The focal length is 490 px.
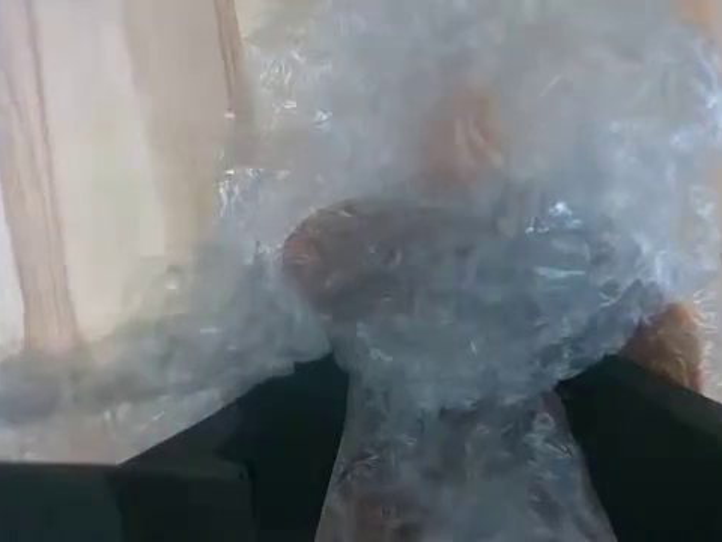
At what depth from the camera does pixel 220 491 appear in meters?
0.050

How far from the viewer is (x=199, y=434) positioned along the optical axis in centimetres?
6.5

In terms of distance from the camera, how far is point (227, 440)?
6.3cm

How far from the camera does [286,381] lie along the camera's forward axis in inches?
3.23

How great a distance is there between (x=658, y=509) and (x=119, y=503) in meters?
0.071

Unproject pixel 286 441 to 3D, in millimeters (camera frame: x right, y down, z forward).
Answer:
(-10, 24, 69)

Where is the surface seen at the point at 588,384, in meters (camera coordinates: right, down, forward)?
(0.043, 0.022, 0.089)

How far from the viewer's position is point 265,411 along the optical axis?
0.233ft

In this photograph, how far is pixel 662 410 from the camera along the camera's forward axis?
67 mm

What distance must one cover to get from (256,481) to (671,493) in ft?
0.186

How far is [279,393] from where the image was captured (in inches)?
3.03

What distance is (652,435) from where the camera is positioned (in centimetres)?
6.9

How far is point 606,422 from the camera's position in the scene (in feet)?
0.268

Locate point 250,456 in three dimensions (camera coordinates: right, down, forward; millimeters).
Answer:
(-13, 22, 60)
